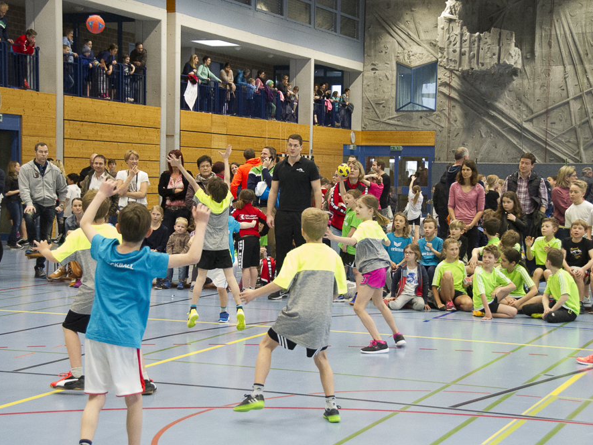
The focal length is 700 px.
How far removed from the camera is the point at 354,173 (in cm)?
991

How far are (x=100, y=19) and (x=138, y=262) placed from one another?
1403 centimetres

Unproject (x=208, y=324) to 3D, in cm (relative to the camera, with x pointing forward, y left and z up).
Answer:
(781, 99, -115)

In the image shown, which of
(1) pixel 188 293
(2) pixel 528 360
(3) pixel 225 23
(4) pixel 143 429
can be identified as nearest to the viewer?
(4) pixel 143 429

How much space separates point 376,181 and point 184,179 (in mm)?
3091

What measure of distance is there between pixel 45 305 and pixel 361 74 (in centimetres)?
2226

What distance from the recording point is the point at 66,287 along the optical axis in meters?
10.3

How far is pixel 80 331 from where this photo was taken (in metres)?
4.89

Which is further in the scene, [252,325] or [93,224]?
[252,325]

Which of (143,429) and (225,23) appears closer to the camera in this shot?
(143,429)

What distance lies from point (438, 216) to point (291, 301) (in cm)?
676

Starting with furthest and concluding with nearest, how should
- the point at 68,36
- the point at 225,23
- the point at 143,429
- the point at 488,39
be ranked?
the point at 488,39 > the point at 225,23 > the point at 68,36 > the point at 143,429

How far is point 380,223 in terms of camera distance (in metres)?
8.35

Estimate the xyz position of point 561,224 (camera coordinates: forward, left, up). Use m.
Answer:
(11.32, -4.28, -0.04)

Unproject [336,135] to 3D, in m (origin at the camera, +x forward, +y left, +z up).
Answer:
(27.87, -1.58, 3.47)

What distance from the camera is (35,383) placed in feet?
17.1

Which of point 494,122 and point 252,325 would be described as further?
point 494,122

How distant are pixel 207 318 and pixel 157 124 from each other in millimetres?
12033

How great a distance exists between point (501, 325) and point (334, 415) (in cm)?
434

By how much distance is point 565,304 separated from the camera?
27.9 ft

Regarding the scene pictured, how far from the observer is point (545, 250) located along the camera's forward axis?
31.4 feet

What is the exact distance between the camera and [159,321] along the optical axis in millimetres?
7928

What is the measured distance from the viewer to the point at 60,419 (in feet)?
14.4
